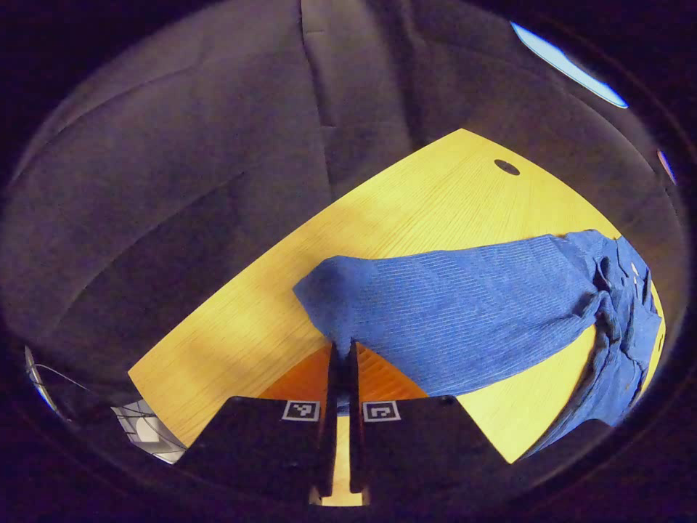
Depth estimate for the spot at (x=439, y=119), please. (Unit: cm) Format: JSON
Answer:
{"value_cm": 46.1}
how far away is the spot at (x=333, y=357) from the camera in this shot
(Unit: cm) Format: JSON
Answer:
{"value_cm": 13.1}
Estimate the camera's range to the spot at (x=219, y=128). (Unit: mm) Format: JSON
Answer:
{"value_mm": 326}
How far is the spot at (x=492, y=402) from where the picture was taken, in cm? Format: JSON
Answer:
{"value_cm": 12.1}
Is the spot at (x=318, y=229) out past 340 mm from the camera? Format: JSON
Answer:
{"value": false}
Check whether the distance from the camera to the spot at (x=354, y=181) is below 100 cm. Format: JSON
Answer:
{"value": true}
